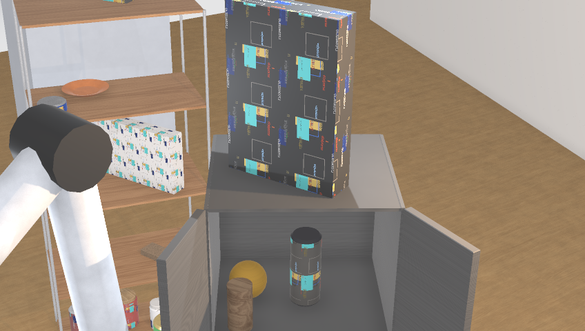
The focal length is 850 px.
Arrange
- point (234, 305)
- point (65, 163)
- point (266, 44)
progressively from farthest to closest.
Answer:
point (234, 305) > point (266, 44) > point (65, 163)

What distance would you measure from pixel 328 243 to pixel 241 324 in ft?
0.920

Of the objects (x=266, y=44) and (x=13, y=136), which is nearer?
(x=13, y=136)

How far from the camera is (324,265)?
1.587 m

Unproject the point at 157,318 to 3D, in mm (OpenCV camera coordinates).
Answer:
(-265, 300, 1663)

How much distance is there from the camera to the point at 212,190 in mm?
1306

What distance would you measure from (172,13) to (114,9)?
0.175 m

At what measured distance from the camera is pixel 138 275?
2825 mm

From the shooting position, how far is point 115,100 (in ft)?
8.610

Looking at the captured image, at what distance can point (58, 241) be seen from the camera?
45.33 inches

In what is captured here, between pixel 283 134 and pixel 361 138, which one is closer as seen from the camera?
pixel 283 134

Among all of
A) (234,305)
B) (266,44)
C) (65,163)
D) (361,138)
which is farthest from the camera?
(361,138)

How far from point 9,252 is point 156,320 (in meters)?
0.639

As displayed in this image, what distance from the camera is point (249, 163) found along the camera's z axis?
1.351m

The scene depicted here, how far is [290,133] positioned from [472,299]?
0.360m

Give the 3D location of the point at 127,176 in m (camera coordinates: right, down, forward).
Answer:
(-0.541, 0.035, 2.788)

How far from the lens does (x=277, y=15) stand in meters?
1.215

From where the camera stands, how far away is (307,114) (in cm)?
125.2

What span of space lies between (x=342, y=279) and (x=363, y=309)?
9.7 cm

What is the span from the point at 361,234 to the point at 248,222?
215mm

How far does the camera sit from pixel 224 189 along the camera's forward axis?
1.309 m

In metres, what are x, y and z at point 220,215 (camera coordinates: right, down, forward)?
(-0.133, 0.092, 1.564)
